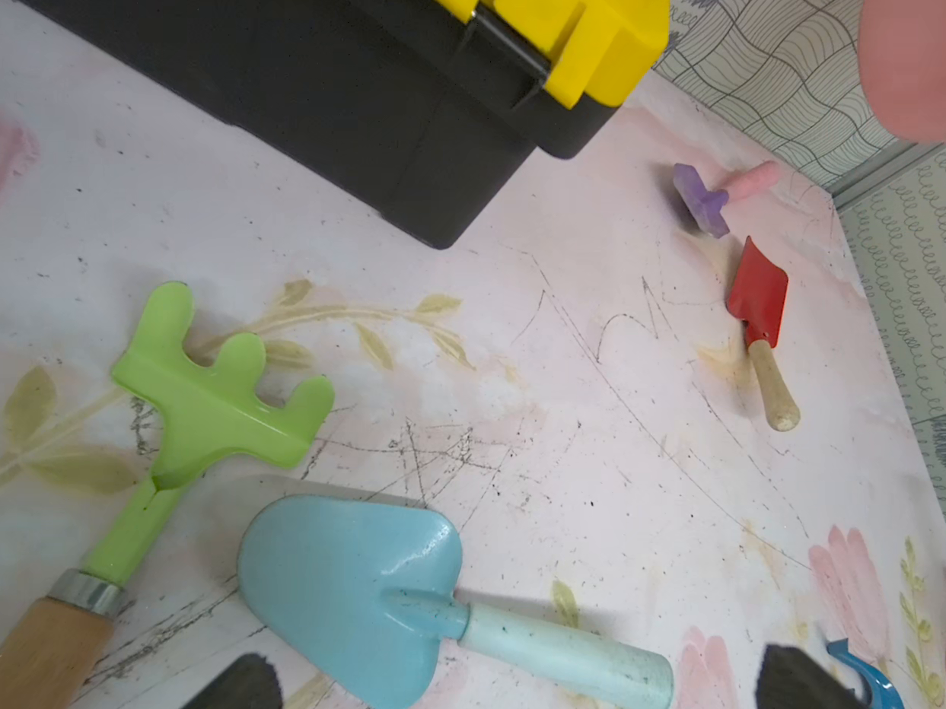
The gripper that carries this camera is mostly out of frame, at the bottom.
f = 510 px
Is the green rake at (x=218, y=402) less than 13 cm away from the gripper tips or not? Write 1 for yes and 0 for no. 0
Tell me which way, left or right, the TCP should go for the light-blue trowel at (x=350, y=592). left
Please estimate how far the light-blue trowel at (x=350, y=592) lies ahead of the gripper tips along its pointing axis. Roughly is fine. roughly 8 cm
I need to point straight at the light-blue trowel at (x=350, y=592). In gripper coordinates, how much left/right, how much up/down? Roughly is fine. left 7 cm, down 7 cm
